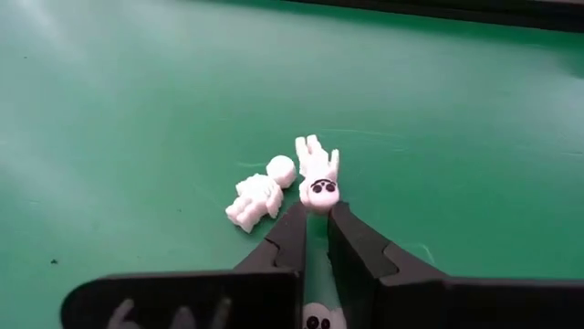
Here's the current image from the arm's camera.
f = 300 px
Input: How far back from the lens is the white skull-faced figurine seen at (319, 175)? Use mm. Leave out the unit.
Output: 114
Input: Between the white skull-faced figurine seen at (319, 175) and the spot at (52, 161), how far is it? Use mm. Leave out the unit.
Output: 143
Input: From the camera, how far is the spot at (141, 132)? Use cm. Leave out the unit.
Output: 15.9
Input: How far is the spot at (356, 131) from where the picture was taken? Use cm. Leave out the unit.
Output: 13.9
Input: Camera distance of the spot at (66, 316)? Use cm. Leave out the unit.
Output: 3.7
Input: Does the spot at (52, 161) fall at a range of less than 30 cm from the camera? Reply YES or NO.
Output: YES
